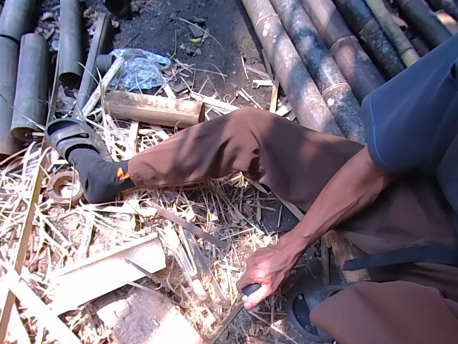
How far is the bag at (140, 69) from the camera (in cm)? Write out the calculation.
Edges: (111, 84), (171, 61)
True size ≈ 22.7 cm
Size in pixels = sqrt((171 - 111)^2 + (84 - 61)^2) = 64 px
Focal length ≈ 230 px
Distance from the camera = focal length * true size / size in pixels = 230 * 22.7 / 64 = 81.6 cm
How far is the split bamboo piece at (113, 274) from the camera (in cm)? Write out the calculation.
Edges: (47, 305), (165, 256)
True size ≈ 27.7 cm
Size in pixels = sqrt((165 - 47)^2 + (305 - 256)^2) = 128 px
Distance from the camera = focal length * true size / size in pixels = 230 * 27.7 / 128 = 49.8 cm
